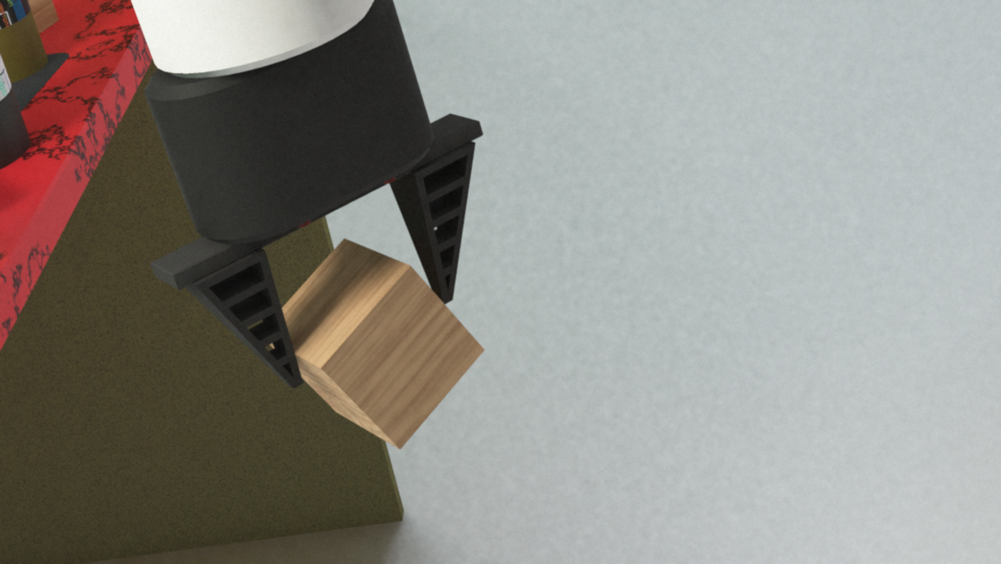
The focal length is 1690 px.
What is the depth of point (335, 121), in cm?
54.2
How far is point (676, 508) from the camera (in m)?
1.87
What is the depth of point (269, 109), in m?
0.53
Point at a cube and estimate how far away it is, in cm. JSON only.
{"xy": [377, 341], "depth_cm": 57.1}
